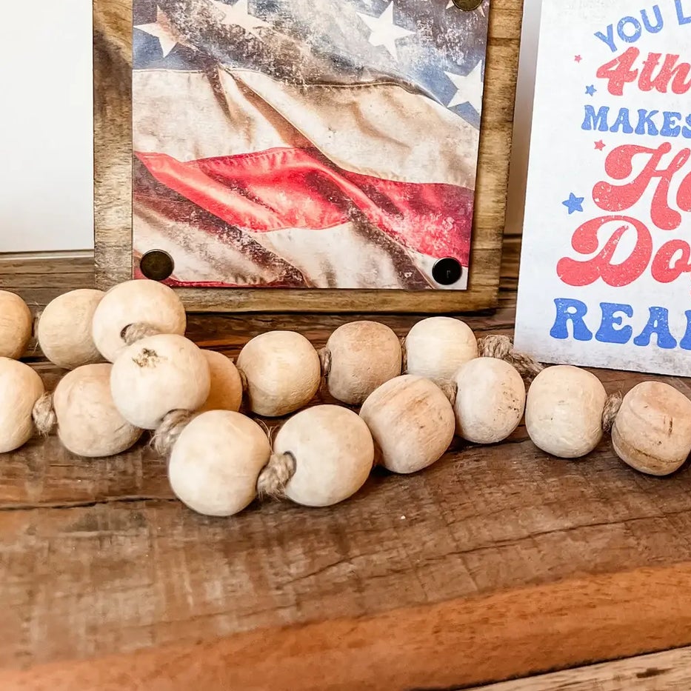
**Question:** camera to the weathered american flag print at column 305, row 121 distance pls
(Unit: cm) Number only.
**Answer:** 40.2

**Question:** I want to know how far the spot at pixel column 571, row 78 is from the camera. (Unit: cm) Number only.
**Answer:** 38.8

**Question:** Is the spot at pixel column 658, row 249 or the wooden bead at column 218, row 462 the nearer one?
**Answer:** wooden bead at column 218, row 462

